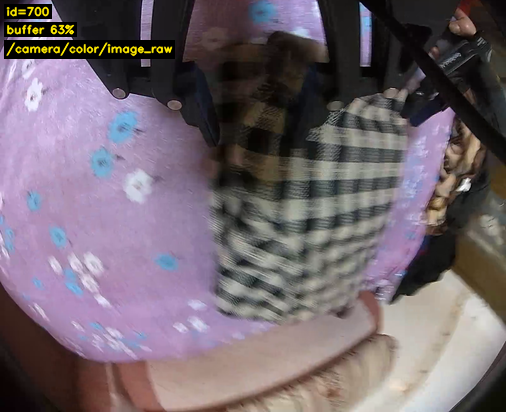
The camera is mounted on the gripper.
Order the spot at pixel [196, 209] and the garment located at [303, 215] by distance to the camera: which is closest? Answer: garment located at [303, 215]
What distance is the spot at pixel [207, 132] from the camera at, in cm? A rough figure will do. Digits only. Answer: 10
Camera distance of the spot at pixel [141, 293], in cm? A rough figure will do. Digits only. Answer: 18
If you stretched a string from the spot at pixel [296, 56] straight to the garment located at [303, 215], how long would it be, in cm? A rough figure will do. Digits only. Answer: 10
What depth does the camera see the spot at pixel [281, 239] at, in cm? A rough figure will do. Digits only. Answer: 14
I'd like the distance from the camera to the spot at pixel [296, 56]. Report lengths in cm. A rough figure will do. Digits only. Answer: 9
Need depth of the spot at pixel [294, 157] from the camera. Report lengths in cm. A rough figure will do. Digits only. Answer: 11
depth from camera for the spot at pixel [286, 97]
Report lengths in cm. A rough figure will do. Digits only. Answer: 10
